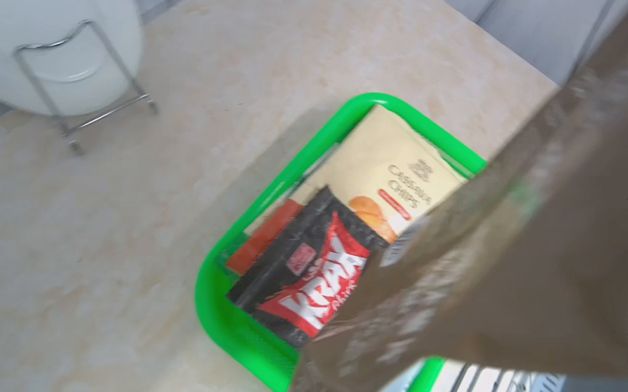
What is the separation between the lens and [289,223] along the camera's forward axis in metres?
0.360

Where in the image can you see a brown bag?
[571,240]

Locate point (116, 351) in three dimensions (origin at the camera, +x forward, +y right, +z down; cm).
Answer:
(37.9, -22.5, 16.9)

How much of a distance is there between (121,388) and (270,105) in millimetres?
408

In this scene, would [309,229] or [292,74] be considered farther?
[292,74]

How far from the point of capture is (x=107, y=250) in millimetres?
425

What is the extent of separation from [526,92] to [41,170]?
802mm

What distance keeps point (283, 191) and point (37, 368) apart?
1.064 ft

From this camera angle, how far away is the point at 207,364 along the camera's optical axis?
382mm

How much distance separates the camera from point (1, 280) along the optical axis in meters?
0.400

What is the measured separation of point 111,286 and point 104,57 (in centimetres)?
26.1

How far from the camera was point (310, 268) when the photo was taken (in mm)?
344

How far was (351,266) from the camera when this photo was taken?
0.355m

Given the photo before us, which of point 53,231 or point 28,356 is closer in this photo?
point 28,356

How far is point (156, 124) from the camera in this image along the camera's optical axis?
50.8cm

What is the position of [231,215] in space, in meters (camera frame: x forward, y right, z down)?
(0.462, -0.110, 0.029)

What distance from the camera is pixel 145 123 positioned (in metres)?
0.506

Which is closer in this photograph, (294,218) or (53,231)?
(294,218)
